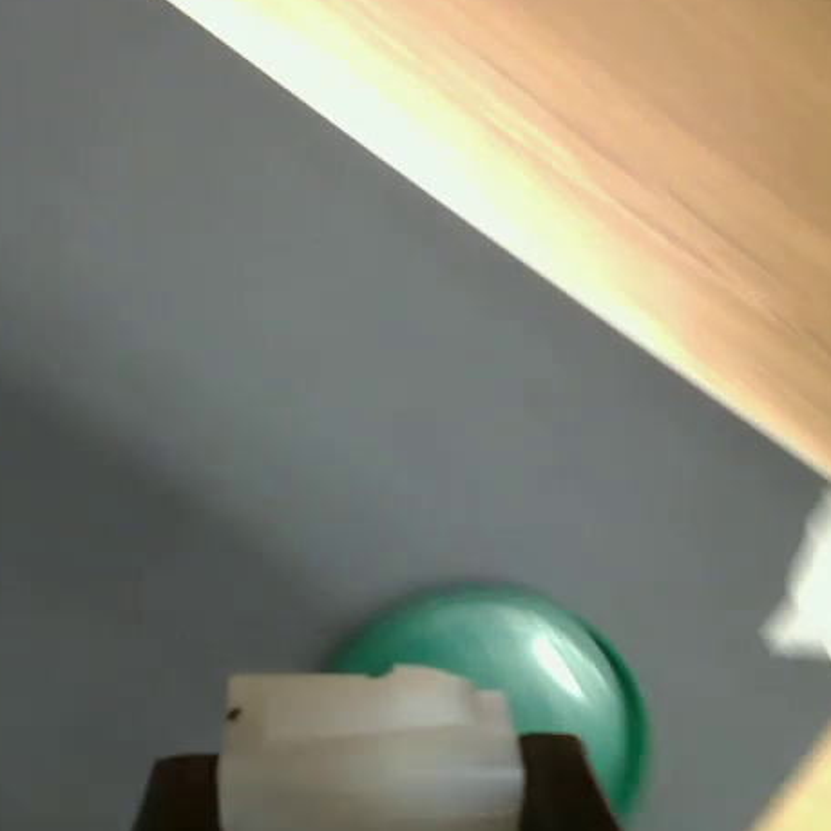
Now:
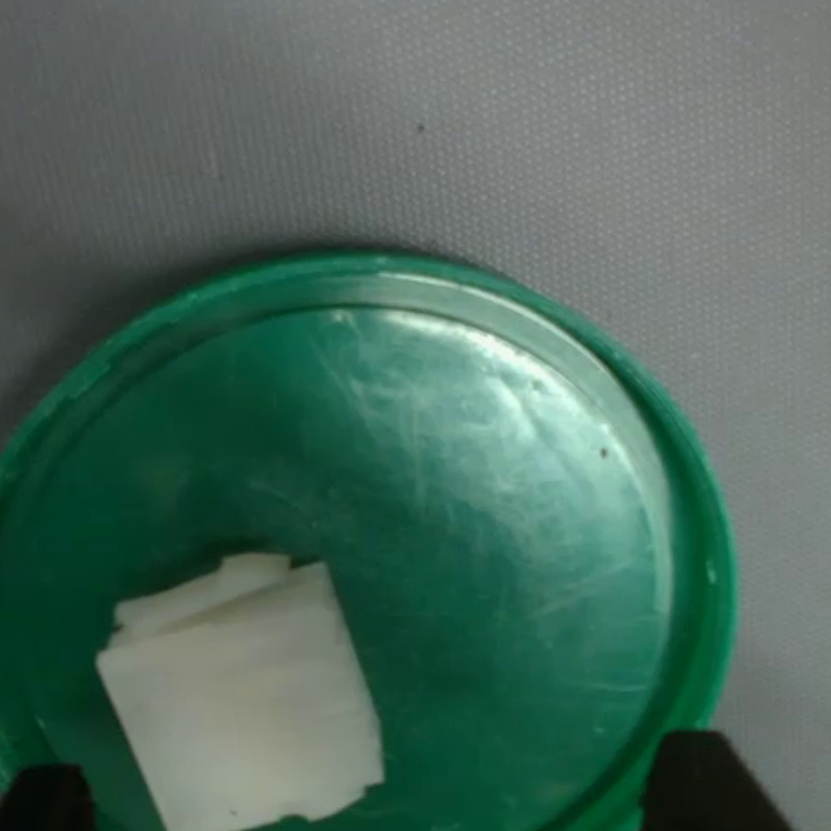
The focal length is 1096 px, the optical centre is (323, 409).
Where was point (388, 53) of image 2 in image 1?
[489, 504]
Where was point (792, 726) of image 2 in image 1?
[672, 812]
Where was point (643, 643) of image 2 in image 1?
[601, 765]
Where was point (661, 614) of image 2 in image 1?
[608, 750]
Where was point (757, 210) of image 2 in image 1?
[641, 569]
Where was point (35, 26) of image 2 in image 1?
[351, 493]
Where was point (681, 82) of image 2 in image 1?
[607, 517]
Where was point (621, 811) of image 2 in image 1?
out of view
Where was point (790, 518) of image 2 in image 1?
[664, 706]
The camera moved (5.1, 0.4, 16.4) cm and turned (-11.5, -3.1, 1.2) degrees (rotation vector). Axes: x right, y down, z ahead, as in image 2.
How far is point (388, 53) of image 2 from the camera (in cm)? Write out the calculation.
Match in image 1: (489, 504)
Lens distortion: small
With the camera's turn undone = (489, 504) rotated by (11.5, 3.1, -1.2) degrees = (551, 279)
Shift in y = 279 - 53 = 226 px
Pixels from centre = 279 - 409 = -130 px
Depth = (focal length * move down - pixels from centre * move ahead) / shift = (1096 * 0.4 - (-130) * 16.4) / 226 = (438.4 - (-2132)) / 226 = 2570.4 / 226 = 11.4 cm
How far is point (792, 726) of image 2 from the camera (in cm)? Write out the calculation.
Match in image 1: (672, 812)
Lens distortion: small
With the camera's turn undone = (672, 812) rotated by (11.5, 3.1, -1.2) degrees = (725, 574)
Shift in y = 574 - 726 = -152 px
Pixels from centre = 574 - 409 = 165 px
Depth = (focal length * move down - pixels from centre * move ahead) / shift = (1096 * 0.4 - 165 * 16.4) / (-152) = (438.4 - 2706) / (-152) = -2267.6 / (-152) = 14.9 cm
